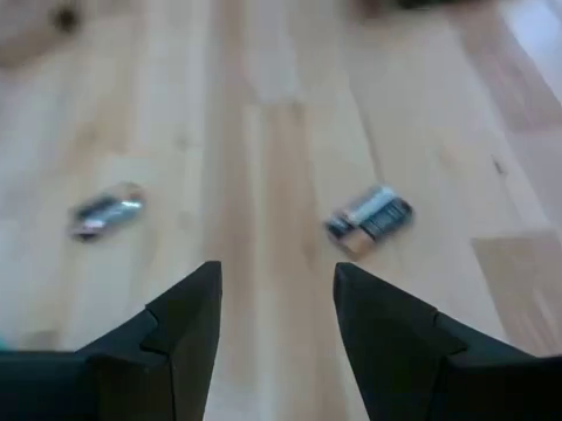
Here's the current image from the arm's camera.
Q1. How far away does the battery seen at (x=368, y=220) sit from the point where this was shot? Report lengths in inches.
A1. 9.2 in

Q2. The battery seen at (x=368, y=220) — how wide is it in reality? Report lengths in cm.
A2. 3.0 cm

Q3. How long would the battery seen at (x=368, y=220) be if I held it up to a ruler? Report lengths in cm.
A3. 4.9 cm

